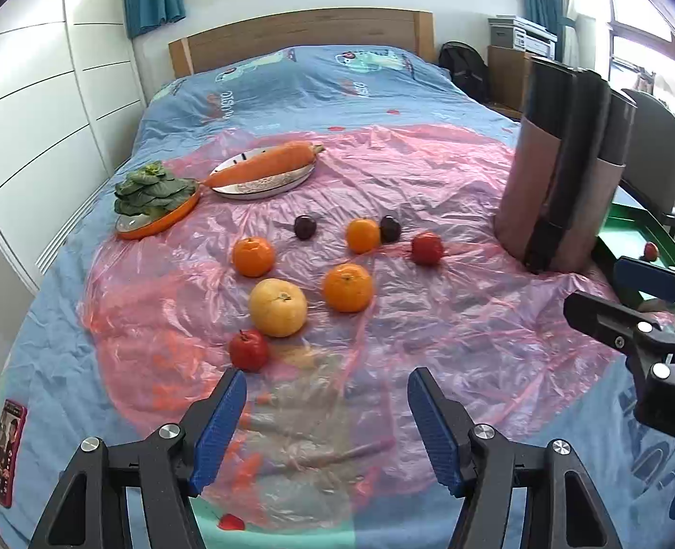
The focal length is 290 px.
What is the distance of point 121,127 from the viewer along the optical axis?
3.555 ft

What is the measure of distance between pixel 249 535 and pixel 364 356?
0.162m

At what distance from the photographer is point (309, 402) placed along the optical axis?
0.656 ft

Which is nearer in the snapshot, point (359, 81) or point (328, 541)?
point (328, 541)

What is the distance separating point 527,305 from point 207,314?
309 millimetres

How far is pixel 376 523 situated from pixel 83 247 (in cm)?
59.8

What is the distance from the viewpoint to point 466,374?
0.202 metres

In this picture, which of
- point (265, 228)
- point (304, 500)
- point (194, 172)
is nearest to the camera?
point (304, 500)

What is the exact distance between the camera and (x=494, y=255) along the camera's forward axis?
0.298 m

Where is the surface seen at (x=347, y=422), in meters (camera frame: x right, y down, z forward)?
(0.008, 0.103, 0.187)

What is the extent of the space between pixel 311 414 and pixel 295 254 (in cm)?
17.8

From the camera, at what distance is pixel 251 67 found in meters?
0.980

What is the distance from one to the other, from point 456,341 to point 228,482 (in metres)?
0.208

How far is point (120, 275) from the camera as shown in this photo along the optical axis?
12.11 inches

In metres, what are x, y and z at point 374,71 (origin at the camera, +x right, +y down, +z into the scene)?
(0.170, -0.897, 1.056)

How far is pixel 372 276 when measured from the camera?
0.942 ft

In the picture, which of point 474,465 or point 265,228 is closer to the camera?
point 474,465

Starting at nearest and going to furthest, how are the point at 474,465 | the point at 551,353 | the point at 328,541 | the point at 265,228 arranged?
1. the point at 474,465
2. the point at 328,541
3. the point at 551,353
4. the point at 265,228

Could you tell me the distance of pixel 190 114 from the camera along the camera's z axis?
3.020ft

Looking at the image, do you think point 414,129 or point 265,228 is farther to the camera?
point 414,129

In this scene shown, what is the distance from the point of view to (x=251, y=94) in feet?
3.104

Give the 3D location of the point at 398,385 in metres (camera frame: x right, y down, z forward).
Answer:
(0.046, 0.082, 0.202)

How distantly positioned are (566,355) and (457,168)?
0.315 m
